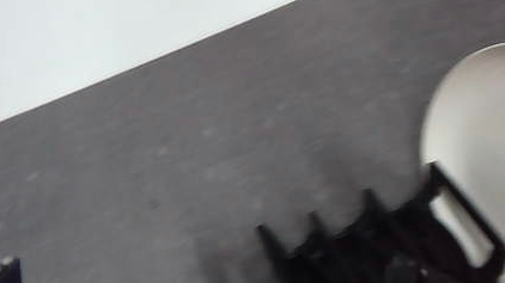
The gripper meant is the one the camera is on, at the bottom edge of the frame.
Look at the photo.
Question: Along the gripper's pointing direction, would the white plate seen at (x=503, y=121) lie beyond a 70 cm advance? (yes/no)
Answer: No.

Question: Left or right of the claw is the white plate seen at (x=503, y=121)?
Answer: right

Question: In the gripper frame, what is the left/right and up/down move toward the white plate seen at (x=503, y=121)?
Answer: Right by 25.6 cm and down by 5.9 cm.

